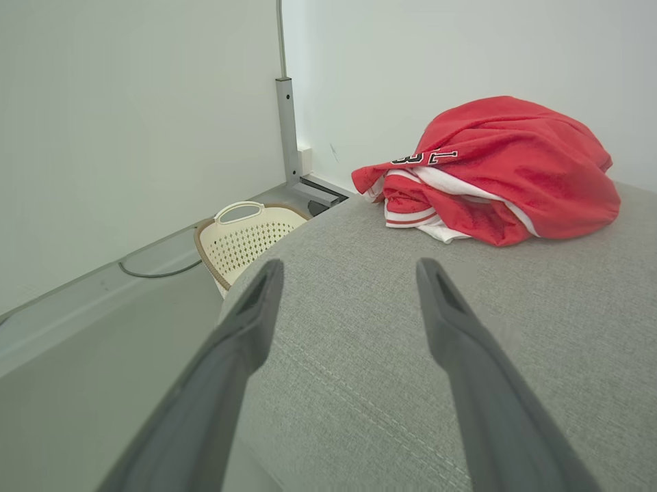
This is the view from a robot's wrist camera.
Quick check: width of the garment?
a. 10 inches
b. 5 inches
a. 10 inches
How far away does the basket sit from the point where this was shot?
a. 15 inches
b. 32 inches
b. 32 inches
